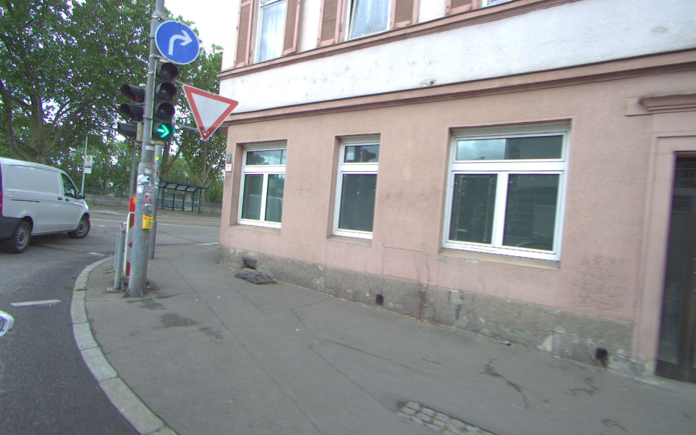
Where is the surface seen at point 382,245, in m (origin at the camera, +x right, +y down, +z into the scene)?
(0.55, 0.29, 6.04)

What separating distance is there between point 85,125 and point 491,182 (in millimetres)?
37372

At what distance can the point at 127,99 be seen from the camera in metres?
5.31

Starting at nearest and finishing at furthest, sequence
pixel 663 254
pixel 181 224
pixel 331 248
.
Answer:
pixel 663 254 → pixel 331 248 → pixel 181 224

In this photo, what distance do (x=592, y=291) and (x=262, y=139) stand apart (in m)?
6.45

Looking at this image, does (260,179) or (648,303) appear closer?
(648,303)

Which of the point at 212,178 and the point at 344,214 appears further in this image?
the point at 212,178

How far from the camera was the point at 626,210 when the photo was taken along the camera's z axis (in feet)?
14.0

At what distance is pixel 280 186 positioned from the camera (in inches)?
301

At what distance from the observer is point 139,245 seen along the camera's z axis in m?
5.25

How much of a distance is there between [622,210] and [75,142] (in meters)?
40.7

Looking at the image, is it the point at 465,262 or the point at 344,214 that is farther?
the point at 344,214

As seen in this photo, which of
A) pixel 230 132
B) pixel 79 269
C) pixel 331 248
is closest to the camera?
pixel 331 248

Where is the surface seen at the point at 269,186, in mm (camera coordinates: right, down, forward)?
(-1805, -878, 8032)

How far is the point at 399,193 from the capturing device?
591 cm

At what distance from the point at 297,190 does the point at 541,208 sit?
4.34m

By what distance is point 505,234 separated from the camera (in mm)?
5252

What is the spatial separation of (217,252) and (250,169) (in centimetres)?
309

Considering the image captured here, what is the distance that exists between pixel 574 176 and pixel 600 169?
0.28 metres

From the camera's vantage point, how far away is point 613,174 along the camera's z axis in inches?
171

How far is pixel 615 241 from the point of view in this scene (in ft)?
14.1

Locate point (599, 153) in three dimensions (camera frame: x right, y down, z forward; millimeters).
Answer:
(3091, -877, 4422)

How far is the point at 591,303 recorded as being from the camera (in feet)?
14.5
